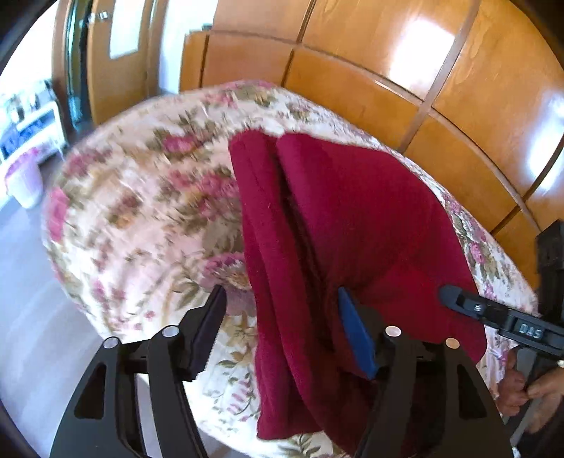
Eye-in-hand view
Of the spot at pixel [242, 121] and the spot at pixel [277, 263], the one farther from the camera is the spot at pixel [242, 121].
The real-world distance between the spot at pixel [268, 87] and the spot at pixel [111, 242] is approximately 0.450 m.
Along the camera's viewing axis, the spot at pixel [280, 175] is 0.144 m out.
